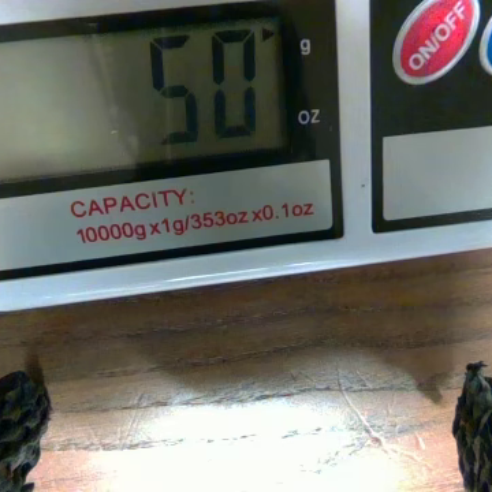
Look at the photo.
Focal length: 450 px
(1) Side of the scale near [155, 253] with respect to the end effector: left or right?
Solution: left
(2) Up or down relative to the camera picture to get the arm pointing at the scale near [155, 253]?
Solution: up
